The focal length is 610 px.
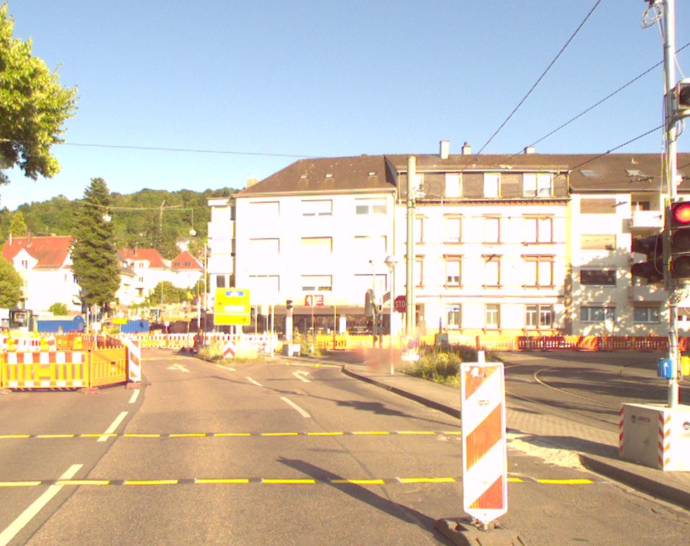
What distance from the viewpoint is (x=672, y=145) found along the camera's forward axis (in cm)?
759

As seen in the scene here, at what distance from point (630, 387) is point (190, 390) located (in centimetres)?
1240

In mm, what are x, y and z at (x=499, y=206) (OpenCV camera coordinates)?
(11253, -4841, 50732)

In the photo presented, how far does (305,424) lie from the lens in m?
9.76

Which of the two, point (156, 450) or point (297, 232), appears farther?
point (297, 232)

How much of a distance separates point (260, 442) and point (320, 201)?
42734mm

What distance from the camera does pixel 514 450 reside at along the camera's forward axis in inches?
315

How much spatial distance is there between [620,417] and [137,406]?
8219mm

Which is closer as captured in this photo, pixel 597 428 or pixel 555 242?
pixel 597 428

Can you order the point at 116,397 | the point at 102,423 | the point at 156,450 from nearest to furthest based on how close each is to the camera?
the point at 156,450, the point at 102,423, the point at 116,397

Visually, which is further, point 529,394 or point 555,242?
point 555,242

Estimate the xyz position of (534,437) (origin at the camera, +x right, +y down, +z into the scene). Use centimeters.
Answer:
(241, 217, 854)

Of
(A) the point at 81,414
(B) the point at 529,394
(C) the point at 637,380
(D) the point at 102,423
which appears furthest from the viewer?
(C) the point at 637,380

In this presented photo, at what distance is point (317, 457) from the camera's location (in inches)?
276

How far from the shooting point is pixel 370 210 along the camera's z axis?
1964 inches

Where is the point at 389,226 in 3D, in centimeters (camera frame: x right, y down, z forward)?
(296, -342, 4938)

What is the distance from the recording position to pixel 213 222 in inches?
1996

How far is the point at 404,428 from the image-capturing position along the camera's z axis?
951 cm

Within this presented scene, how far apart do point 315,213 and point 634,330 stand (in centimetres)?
2572

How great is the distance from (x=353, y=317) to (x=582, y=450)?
45.8 m

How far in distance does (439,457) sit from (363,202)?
43.4m

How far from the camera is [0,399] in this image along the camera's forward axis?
12.6 m

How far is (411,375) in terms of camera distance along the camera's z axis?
61.6ft
